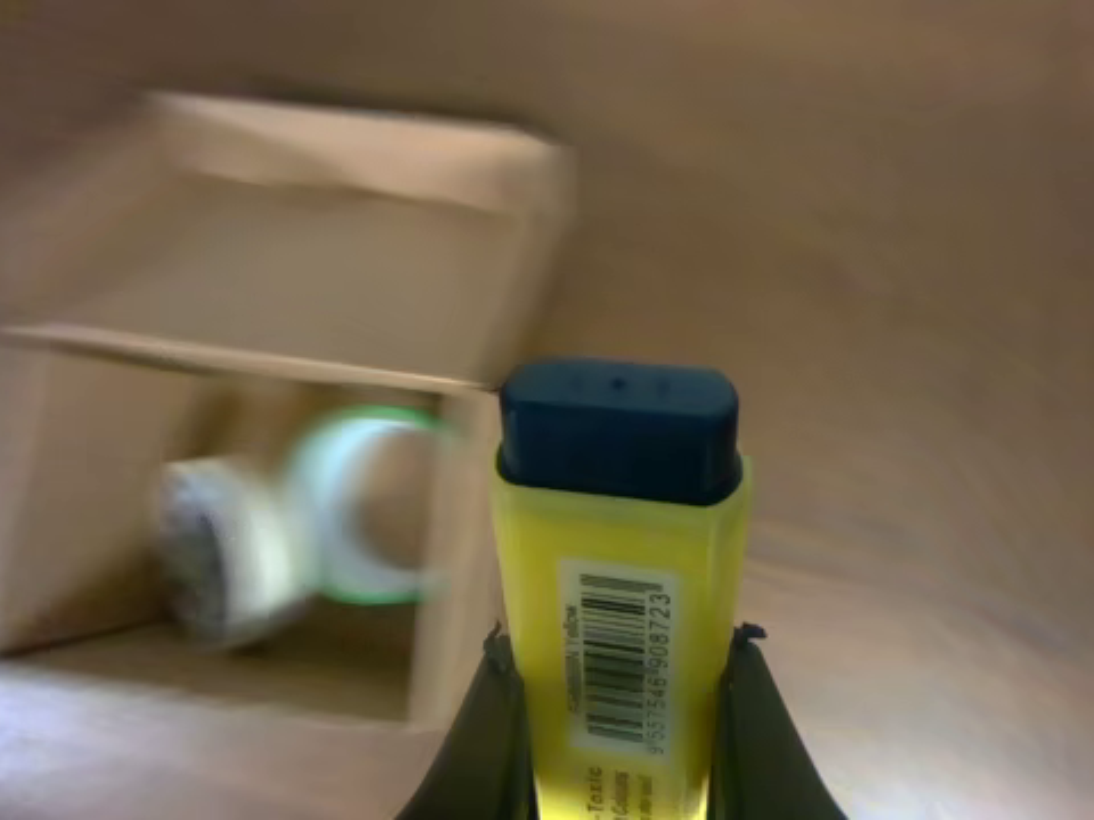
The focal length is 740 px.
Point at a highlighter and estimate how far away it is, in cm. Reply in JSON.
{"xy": [621, 488], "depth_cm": 6.8}
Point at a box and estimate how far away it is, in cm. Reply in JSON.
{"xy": [286, 251], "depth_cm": 33.4}
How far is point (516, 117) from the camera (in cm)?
39.7
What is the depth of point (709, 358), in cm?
38.3
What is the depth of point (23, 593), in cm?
30.4
